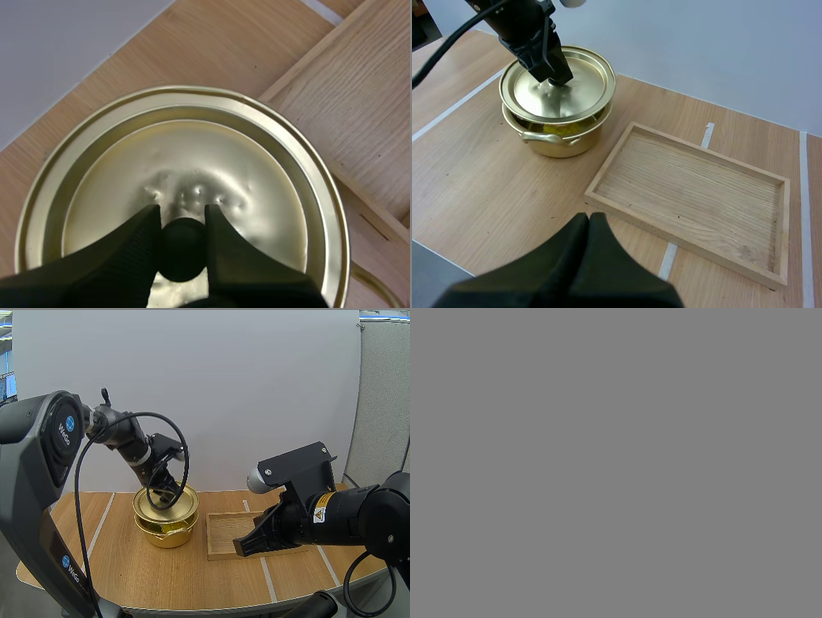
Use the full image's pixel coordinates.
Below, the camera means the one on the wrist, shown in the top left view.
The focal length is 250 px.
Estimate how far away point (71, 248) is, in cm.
14.1
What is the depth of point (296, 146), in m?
0.14
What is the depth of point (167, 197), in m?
0.15
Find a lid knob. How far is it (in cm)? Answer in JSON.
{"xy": [182, 251], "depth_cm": 11.3}
